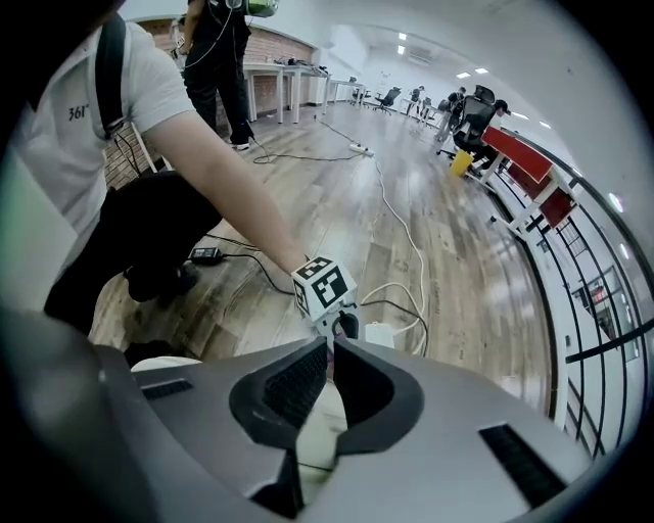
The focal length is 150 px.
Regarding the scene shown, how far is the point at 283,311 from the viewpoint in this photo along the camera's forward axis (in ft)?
1.526

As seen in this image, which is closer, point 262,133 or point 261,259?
point 261,259

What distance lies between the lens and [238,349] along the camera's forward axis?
0.384m

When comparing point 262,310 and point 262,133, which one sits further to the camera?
point 262,133

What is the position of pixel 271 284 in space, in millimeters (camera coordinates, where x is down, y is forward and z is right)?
(73, 505, -199)

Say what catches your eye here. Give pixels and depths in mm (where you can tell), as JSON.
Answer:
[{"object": "power strip", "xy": [381, 335], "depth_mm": 433}, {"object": "cream bin", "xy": [322, 429]}]

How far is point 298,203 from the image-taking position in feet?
2.402

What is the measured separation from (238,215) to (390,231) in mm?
661

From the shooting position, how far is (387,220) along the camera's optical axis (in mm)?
754

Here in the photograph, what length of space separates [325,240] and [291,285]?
9.21 inches

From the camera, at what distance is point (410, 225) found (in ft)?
2.492

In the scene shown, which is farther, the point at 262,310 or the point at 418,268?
the point at 418,268

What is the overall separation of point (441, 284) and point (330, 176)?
2.870 feet

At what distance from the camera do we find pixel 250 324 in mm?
429

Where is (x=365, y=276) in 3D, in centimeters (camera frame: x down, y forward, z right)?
(4.9, 56.6, 13.3)

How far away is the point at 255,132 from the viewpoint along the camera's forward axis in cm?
132.2

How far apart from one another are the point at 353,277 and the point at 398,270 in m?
0.199

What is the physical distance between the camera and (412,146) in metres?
1.712
